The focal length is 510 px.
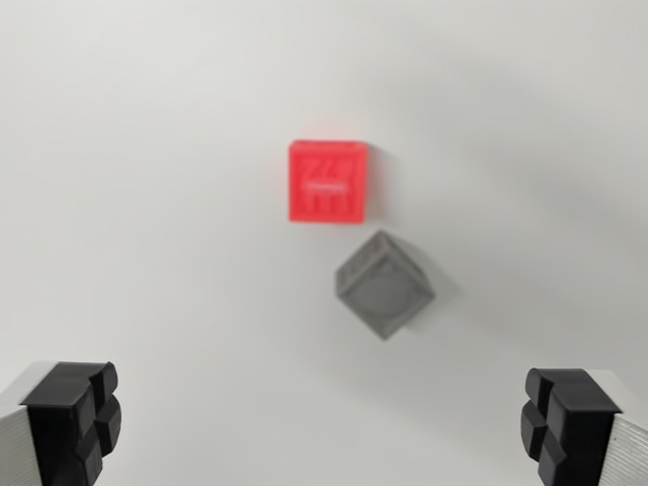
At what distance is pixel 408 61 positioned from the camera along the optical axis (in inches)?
15.18

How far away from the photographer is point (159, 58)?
0.39 metres

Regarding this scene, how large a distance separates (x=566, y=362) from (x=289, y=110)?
324 mm

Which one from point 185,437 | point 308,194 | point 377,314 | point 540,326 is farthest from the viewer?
point 185,437

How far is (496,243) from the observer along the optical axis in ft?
1.40

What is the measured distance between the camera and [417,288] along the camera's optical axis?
1.253 ft

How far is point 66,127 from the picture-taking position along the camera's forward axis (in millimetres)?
400

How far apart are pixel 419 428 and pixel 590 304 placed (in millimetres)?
187

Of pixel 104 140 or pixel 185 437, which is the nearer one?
pixel 104 140

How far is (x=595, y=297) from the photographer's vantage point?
439 mm

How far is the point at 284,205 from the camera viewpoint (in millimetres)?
417

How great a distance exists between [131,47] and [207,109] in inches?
2.73

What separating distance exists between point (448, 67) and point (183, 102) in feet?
0.66

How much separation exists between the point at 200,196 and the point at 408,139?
172 millimetres

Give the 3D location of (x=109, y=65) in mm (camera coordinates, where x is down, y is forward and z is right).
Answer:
(-135, 387, -166)

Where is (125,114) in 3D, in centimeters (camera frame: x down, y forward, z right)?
(-10.0, 39.7, -15.9)

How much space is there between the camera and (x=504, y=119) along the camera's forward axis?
0.40 metres

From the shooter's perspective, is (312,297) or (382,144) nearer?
(382,144)

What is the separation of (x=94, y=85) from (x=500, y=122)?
1.021ft

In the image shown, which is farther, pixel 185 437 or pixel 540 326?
pixel 185 437

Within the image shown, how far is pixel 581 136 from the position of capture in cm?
40.1

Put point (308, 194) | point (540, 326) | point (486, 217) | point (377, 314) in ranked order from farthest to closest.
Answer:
point (540, 326)
point (486, 217)
point (377, 314)
point (308, 194)

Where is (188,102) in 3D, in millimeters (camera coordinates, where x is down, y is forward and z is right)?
(-109, 394, -109)
